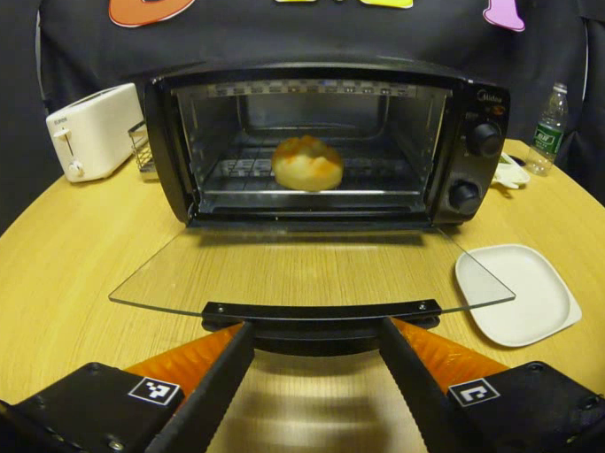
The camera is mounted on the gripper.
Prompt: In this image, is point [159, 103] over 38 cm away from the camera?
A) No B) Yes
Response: A)

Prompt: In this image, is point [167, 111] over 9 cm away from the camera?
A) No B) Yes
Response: B)

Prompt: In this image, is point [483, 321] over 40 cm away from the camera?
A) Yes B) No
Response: B)

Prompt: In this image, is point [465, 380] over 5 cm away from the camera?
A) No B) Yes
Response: B)

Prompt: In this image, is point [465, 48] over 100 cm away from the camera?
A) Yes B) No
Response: B)

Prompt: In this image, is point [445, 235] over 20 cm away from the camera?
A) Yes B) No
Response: A)

